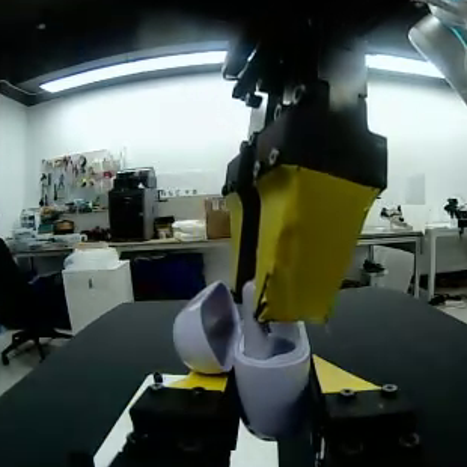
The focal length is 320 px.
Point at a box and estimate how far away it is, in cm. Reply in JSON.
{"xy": [217, 214], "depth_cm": 250.4}
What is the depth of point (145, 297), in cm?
263.5
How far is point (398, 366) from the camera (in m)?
0.37
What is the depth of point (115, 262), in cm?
209.1
